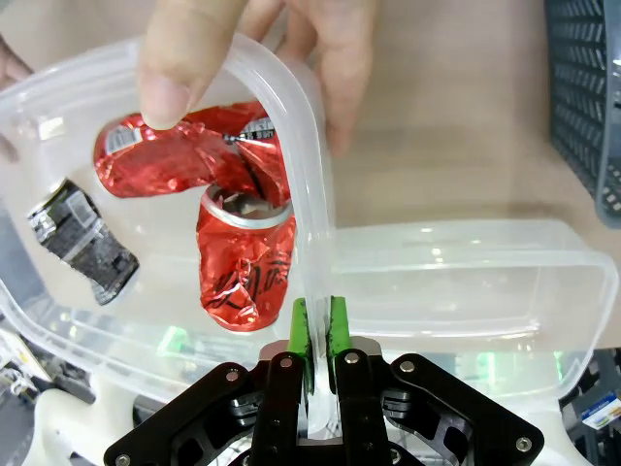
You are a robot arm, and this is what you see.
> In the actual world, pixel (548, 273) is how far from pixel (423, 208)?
About 172mm, straight-line.
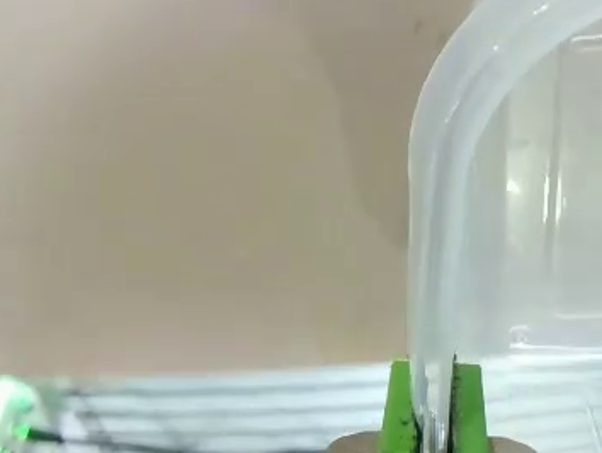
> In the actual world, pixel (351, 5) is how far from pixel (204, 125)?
About 67mm, straight-line.
